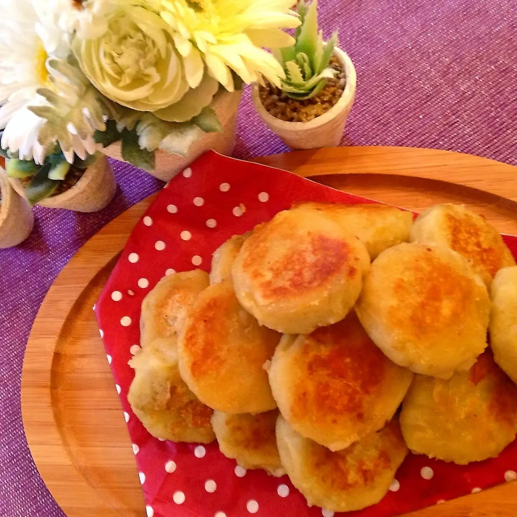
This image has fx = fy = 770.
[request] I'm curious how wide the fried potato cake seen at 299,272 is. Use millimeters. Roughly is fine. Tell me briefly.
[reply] Probably around 54 millimetres.
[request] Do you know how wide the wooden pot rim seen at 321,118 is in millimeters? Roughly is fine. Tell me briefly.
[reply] About 46 millimetres across.
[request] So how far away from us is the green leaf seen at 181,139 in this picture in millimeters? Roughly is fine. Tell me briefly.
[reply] Depth: 312 millimetres.
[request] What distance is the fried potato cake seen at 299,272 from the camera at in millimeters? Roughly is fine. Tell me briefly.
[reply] 303 millimetres from the camera.
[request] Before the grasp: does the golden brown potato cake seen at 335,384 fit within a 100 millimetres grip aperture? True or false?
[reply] True
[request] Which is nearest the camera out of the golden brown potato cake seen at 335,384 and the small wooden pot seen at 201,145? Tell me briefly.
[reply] Closer: the golden brown potato cake
